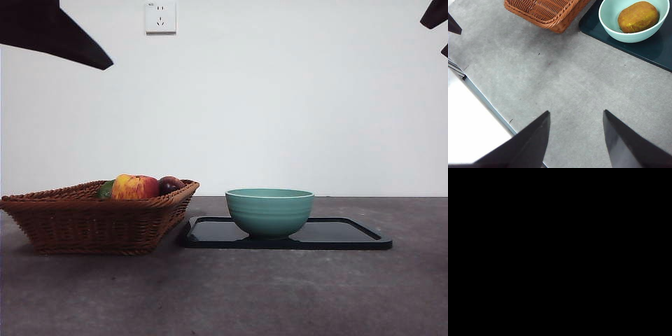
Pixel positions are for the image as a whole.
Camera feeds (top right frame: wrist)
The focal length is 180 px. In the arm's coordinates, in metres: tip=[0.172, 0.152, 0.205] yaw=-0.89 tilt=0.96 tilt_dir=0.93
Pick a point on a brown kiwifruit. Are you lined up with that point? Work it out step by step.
Brown kiwifruit: at (638, 16)
Spot straight below the gripper: (615, 152)
Error right in the image ≈ 0.072 m
Error up in the image ≈ 0.213 m
Image right, in the arm's axes = (cos(yaw), sin(yaw)) = (cos(-0.89), sin(-0.89)) = (0.629, -0.777)
Image up, in the arm's axes = (-sin(yaw), cos(yaw)) = (0.777, 0.629)
Move = error right · image right + error up · image up = 0.072 · (0.629, -0.777) + 0.213 · (0.777, 0.629) = (0.211, 0.078) m
New position = tip + move = (0.172, 0.152) + (0.211, 0.078) = (0.383, 0.230) m
Length of the move = √(0.211² + 0.078²) = 0.225 m
Lined up (within 0.02 m)? 0.225 ≥ 0.02, so no
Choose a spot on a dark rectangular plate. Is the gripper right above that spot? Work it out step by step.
Dark rectangular plate: at (666, 51)
Spot straight below the gripper: (615, 152)
Error right in the image ≈ 0.110 m
Error up in the image ≈ 0.162 m
Image right, in the arm's axes = (cos(yaw), sin(yaw)) = (cos(-0.89), sin(-0.89)) = (0.629, -0.777)
Image up, in the arm's axes = (-sin(yaw), cos(yaw)) = (0.777, 0.629)
Move = error right · image right + error up · image up = 0.110 · (0.629, -0.777) + 0.162 · (0.777, 0.629) = (0.195, 0.016) m
New position = tip + move = (0.172, 0.152) + (0.195, 0.016) = (0.367, 0.168) m
Length of the move = √(0.195² + 0.016²) = 0.196 m
Lined up (within 0.02 m)? 0.196 ≥ 0.02, so no
